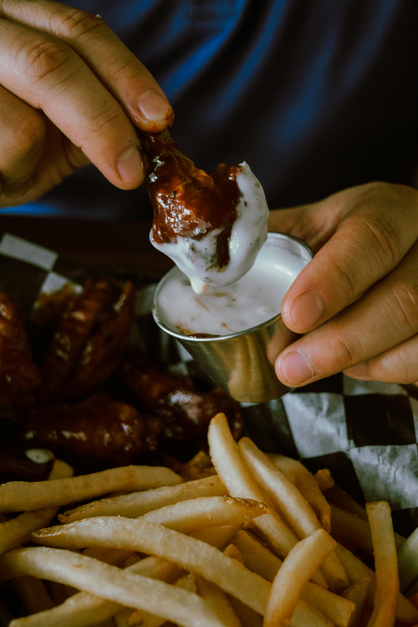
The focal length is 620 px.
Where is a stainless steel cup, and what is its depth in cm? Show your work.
Location: (244, 346)
Edge pixels: (223, 390), (291, 236)
Apparent size = sqrt((291 - 223)^2 + (390 - 236)^2) = 168 px
True size ≈ 6.4 cm
Distance from the camera = focal length * true size / apparent size = 620 * 6.4 / 168 = 23.6 cm
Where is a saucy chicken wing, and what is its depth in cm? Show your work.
Location: (204, 214)
Edge pixels: (142, 132), (244, 274)
Apparent size = sqrt((244 - 142)^2 + (274 - 132)^2) = 175 px
True size ≈ 6.1 cm
Distance from the camera = focal length * true size / apparent size = 620 * 6.1 / 175 = 21.6 cm
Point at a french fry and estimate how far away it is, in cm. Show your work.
Location: (162, 548)
Edge pixels: (37, 531), (269, 583)
Apparent size = sqrt((269 - 37)^2 + (583 - 531)^2) = 238 px
True size ≈ 7.8 cm
Distance from the camera = focal length * true size / apparent size = 620 * 7.8 / 238 = 20.3 cm
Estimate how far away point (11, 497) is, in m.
0.222
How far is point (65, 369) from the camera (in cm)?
31.1
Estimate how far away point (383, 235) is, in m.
0.236
